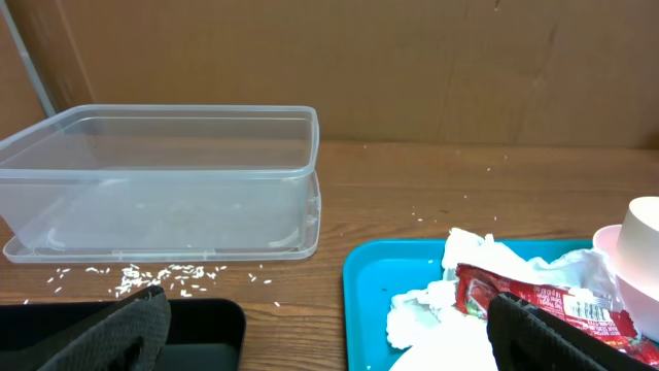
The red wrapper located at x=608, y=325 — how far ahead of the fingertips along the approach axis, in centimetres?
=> 11.5
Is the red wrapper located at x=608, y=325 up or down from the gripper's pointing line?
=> down
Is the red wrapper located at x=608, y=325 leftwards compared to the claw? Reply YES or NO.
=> NO
